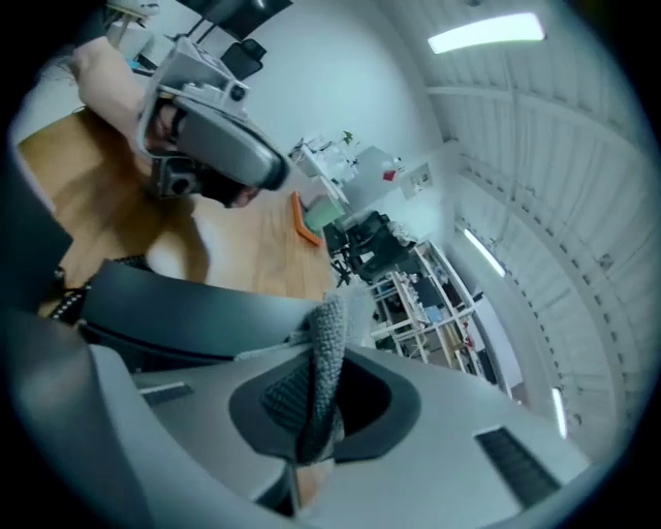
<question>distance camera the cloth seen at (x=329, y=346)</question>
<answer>Approximately 8.4 centimeters.</answer>
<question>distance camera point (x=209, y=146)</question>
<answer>Approximately 6.4 centimeters.</answer>
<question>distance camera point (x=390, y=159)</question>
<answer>Approximately 171.3 centimeters.</answer>
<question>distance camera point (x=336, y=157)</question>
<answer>Approximately 123.6 centimeters.</answer>
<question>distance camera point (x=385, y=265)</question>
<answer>Approximately 149.0 centimeters.</answer>
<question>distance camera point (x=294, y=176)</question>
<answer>Approximately 55.7 centimeters.</answer>
